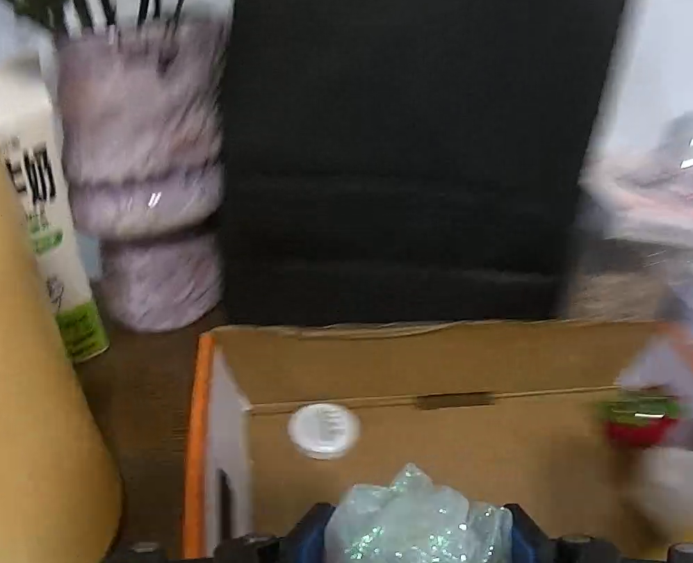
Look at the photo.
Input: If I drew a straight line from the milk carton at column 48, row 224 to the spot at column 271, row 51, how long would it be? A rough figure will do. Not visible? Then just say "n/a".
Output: approx. 18 cm
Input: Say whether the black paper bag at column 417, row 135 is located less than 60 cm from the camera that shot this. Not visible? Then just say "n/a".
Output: yes
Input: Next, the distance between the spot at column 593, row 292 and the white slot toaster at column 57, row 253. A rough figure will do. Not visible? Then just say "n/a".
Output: n/a
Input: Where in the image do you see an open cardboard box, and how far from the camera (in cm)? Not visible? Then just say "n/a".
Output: column 417, row 364, 32 cm
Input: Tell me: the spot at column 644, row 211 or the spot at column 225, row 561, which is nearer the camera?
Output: the spot at column 225, row 561
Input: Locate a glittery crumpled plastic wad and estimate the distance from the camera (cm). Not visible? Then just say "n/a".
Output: column 417, row 559, 11 cm
